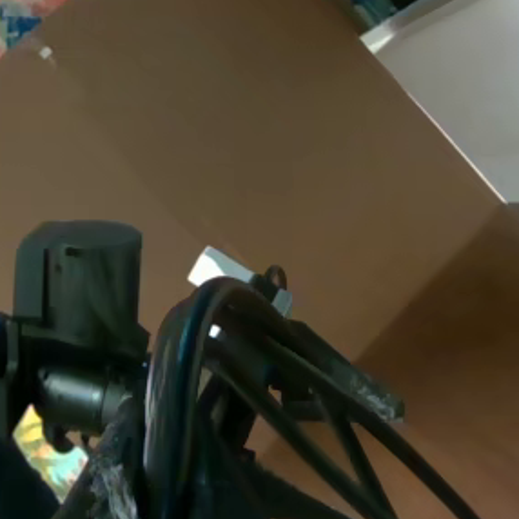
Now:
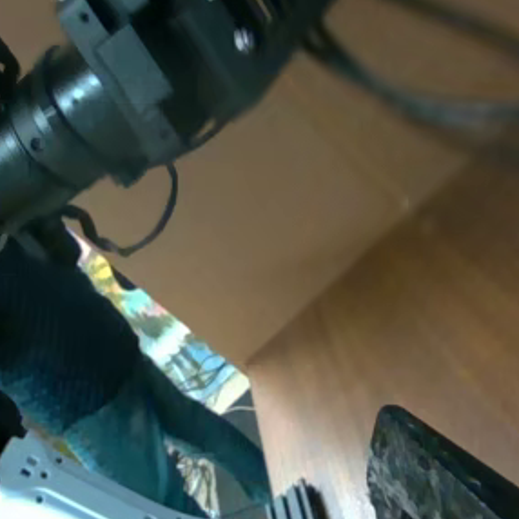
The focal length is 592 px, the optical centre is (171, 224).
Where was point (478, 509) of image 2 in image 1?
on the gripper
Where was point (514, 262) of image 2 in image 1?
[439, 418]
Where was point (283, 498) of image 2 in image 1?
out of view
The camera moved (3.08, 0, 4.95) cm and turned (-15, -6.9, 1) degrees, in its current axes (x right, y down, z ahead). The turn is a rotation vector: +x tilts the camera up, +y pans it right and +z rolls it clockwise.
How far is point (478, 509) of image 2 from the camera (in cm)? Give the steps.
In image 1: it moves with the camera, so can't triangulate
Depth by eye ≈ 6.3 cm
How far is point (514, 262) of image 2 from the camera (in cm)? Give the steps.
In image 1: (439, 418)
Lens distortion: small
Without the rotation = (439, 418) rotated by (15, 6.9, -1) degrees = (516, 258)
Shift in y = 258 - 262 = -4 px, too small to triangulate
Depth by eye ≈ 70.5 cm
